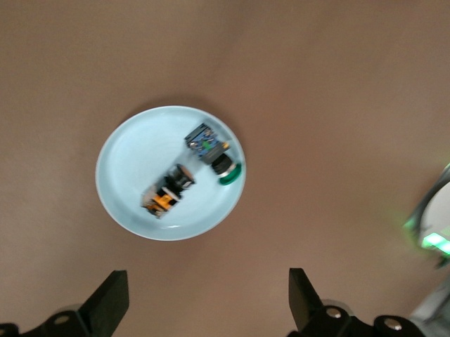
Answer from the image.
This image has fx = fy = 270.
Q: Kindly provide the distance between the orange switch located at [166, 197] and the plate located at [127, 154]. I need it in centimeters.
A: Around 7.4 cm, point to point.
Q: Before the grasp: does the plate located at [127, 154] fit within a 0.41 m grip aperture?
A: Yep
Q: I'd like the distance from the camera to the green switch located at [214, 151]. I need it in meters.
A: Roughly 0.335 m from the viewpoint.
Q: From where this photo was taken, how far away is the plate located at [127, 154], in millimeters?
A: It's 337 mm away.
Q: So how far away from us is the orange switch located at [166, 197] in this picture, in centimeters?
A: The camera is 33.1 cm from the orange switch located at [166, 197].
